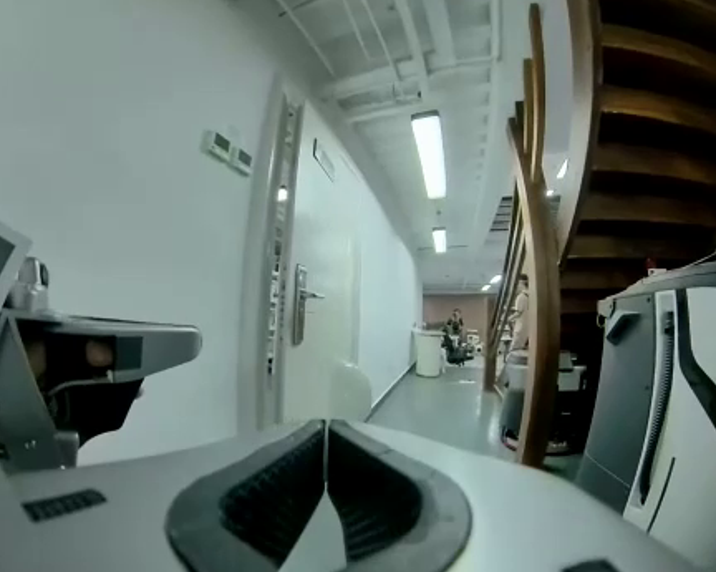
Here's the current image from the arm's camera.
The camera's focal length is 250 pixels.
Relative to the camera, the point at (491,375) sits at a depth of 302.7 centimeters.
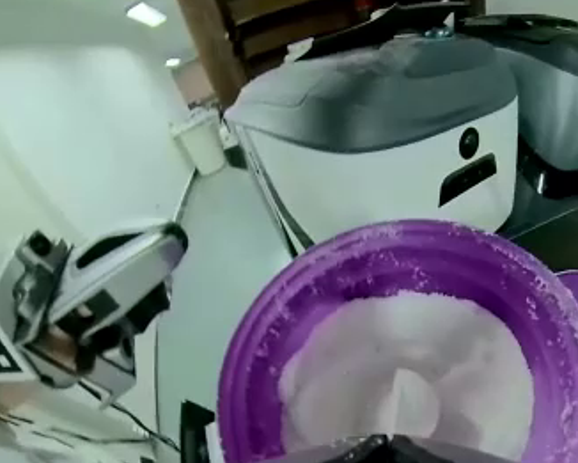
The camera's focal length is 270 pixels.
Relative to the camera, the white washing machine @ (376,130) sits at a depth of 35.6 centimeters.
